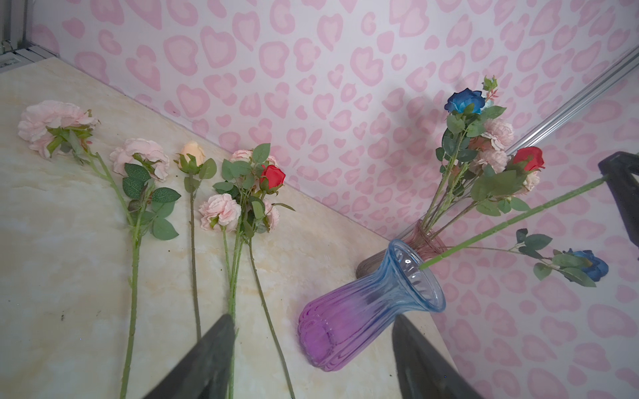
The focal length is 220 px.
If the gripper moves left in the camera's view, relative to the vase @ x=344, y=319 is it heading toward it or away from it?
=> away from it
Should someone who says the vase appears left of the gripper in the wrist camera view be corrected?
=> yes
